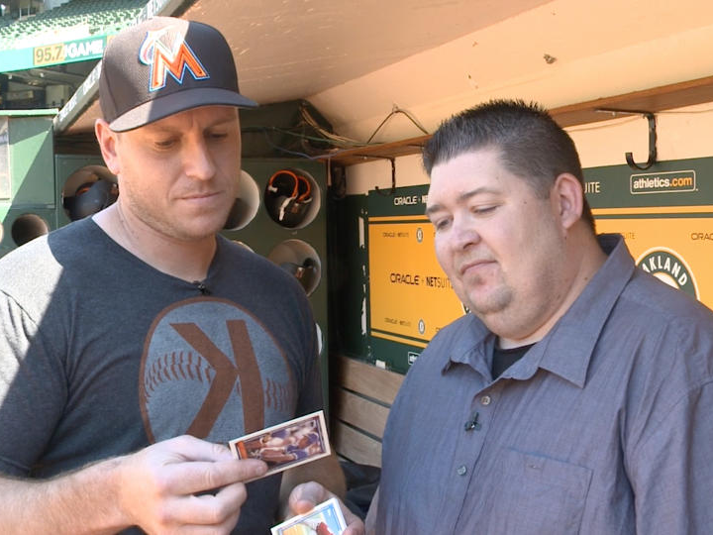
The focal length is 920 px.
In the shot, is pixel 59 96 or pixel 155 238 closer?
pixel 155 238

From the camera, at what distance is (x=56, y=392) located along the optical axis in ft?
5.54

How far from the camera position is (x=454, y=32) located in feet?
12.0

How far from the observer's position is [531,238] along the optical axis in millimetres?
1644

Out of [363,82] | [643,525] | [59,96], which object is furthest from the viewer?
[59,96]

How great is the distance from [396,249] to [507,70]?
163cm

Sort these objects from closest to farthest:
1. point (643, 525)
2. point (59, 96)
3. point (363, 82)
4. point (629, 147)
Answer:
point (643, 525) < point (629, 147) < point (363, 82) < point (59, 96)

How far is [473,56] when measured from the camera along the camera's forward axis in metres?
3.86

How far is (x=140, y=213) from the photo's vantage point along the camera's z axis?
6.01ft

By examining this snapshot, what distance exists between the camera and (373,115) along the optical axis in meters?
5.03

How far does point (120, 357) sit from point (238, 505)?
0.44m

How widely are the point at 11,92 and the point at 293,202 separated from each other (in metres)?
15.8

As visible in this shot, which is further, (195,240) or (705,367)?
(195,240)

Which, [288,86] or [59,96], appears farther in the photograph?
[59,96]

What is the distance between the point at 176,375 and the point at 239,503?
401 mm

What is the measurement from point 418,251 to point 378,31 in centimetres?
166

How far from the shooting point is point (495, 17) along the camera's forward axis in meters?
3.41

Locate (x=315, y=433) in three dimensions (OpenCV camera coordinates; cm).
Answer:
(-8, 33, 180)

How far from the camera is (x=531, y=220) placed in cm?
166

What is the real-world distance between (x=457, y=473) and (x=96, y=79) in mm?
2702

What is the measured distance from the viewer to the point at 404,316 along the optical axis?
16.9 ft

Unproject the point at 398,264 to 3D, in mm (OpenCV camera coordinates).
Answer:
(239, -20, 5197)

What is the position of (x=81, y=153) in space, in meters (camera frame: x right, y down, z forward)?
(-1.57, -0.65, 5.26)
